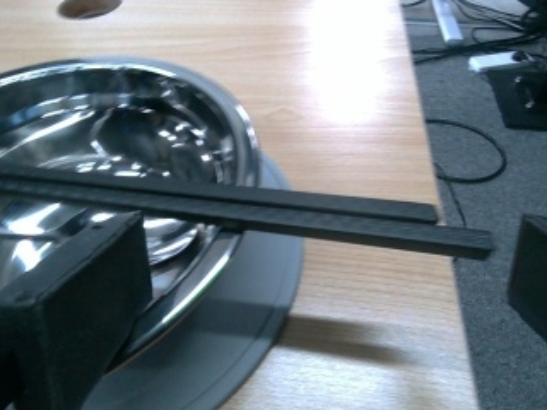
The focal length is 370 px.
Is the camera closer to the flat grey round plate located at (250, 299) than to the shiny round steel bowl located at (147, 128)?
yep
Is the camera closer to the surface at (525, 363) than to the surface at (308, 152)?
nope
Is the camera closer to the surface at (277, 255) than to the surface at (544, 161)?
yep
